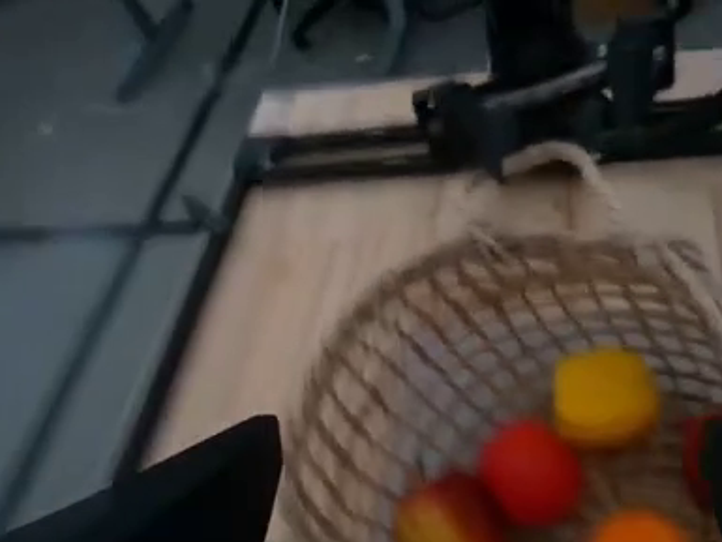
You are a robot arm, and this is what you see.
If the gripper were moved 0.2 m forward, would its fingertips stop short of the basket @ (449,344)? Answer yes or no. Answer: Yes
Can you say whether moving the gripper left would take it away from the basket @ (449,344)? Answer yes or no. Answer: No
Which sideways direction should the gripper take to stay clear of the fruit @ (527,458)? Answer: Left
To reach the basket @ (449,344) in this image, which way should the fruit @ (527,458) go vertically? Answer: Up
